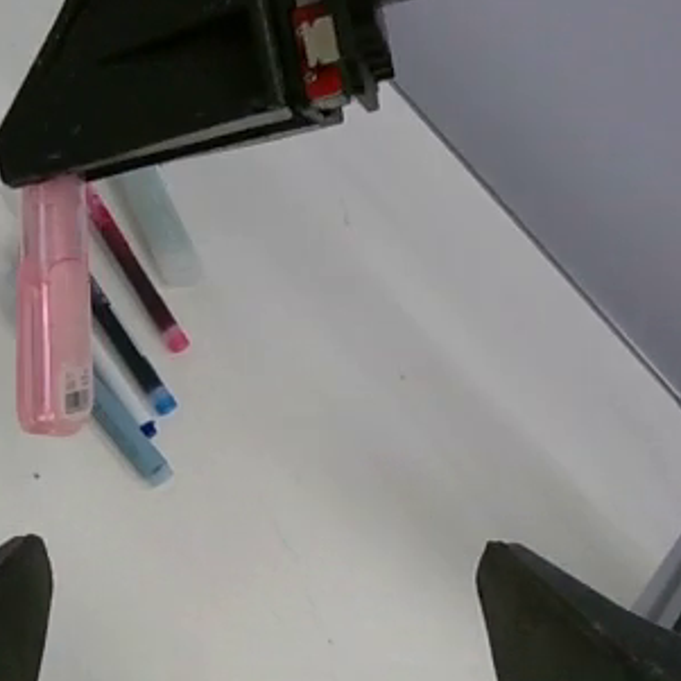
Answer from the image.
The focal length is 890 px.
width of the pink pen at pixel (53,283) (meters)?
0.019 meters.

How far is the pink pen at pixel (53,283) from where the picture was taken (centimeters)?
23.1 centimeters.

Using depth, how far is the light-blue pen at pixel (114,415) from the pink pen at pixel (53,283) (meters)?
0.156 meters.

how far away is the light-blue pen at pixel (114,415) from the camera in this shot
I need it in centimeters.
38.4 centimeters.

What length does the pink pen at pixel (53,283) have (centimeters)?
6.8 centimeters.

